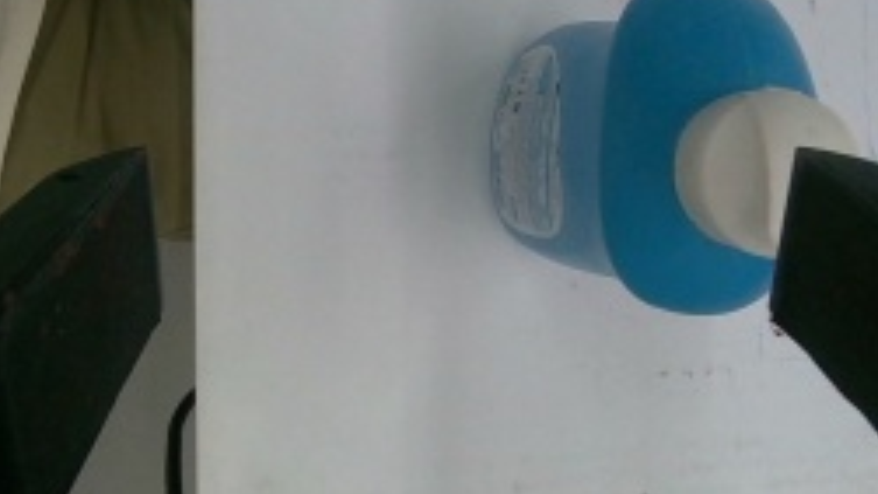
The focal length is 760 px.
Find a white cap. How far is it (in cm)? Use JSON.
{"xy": [746, 131], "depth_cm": 14.5}
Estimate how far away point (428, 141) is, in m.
0.335
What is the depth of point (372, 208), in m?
0.334
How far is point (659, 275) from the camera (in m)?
0.175
